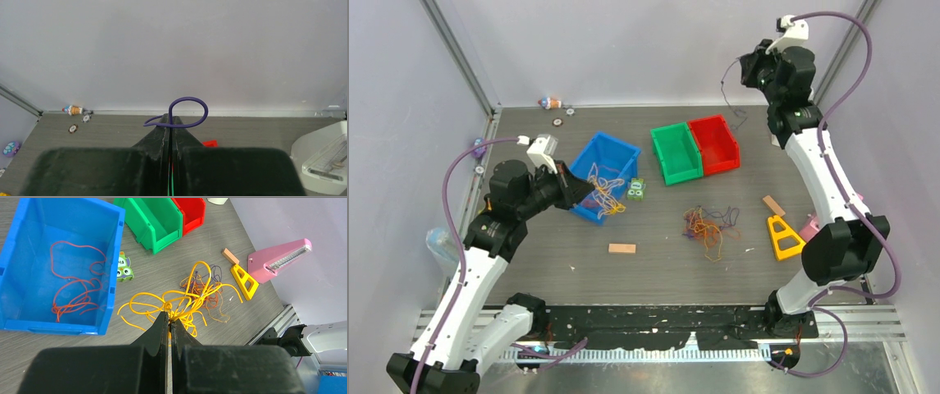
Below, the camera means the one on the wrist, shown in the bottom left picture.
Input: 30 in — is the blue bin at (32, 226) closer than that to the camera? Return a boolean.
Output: True
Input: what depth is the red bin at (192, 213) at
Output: Around 22 in.
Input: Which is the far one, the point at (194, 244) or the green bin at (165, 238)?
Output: That's the point at (194, 244).
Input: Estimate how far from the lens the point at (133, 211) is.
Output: Somewhere near 16 in.
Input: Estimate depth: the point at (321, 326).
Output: It's 18 in away.
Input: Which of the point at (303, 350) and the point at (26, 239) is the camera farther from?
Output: The farther one is the point at (303, 350).
